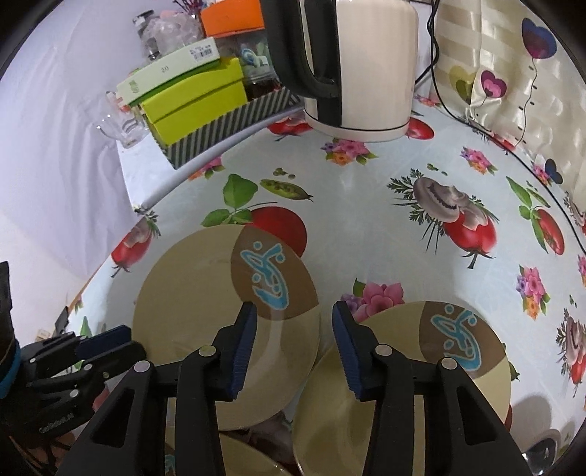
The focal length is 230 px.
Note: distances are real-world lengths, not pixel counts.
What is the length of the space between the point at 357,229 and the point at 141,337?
7.63 inches

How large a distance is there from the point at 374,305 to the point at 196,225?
0.566 ft

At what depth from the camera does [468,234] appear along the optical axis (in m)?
0.156

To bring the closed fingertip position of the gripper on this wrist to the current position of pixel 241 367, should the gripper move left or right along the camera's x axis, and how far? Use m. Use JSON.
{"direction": "left", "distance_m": 0.021}

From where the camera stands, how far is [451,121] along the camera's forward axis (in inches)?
9.88

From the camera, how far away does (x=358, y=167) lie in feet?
0.691

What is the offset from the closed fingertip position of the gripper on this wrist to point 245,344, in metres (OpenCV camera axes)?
(-0.021, 0.005, -0.039)

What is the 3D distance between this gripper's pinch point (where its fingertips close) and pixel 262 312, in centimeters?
2.6

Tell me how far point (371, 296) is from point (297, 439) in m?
0.106

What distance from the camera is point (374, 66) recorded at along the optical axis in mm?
155

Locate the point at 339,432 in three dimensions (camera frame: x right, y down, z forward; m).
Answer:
(0.028, 0.109, 0.099)

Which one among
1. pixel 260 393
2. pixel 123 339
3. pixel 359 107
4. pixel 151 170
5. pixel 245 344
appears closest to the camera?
pixel 245 344

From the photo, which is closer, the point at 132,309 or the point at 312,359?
the point at 312,359

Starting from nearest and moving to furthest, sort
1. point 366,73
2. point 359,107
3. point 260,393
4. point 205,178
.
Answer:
point 260,393
point 366,73
point 359,107
point 205,178

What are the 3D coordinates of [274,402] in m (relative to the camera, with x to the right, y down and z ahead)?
(-0.011, 0.088, 0.108)

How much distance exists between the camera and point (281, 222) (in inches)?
7.46

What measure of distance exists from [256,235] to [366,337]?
0.105 m

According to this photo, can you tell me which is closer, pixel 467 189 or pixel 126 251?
pixel 467 189

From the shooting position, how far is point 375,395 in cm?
6.3

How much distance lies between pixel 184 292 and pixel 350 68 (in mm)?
252

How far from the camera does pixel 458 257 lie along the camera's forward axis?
14.8 centimetres

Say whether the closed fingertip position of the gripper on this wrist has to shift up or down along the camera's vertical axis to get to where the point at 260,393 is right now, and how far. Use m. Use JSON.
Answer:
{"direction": "down", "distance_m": 0.050}

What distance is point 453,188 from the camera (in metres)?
0.184

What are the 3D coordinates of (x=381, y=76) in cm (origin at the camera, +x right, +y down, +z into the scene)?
(8.9, -17.3, 16.3)

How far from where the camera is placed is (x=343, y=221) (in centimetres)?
18.1

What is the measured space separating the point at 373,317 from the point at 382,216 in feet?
0.299
